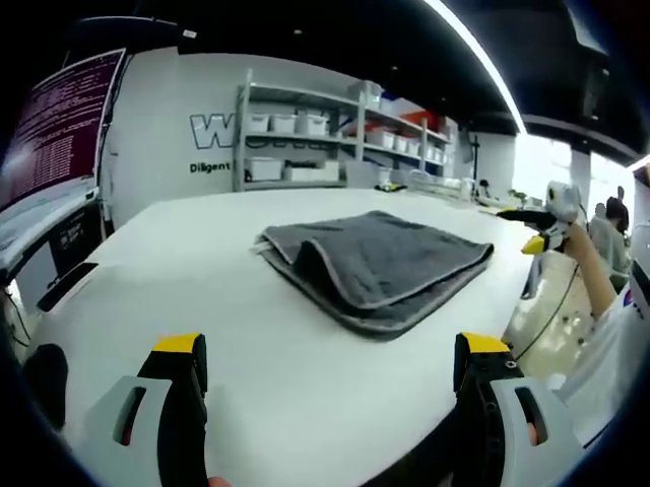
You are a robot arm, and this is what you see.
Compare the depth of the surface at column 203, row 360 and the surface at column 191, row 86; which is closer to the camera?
surface at column 203, row 360
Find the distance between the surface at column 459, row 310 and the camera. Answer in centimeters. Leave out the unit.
20.8
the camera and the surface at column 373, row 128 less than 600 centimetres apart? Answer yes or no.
yes
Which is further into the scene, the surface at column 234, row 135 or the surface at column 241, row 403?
surface at column 234, row 135
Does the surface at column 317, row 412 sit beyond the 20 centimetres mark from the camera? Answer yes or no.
no
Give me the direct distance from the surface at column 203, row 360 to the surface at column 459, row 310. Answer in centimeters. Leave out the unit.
24.9
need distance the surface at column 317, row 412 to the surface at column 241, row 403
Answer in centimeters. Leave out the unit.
5.0
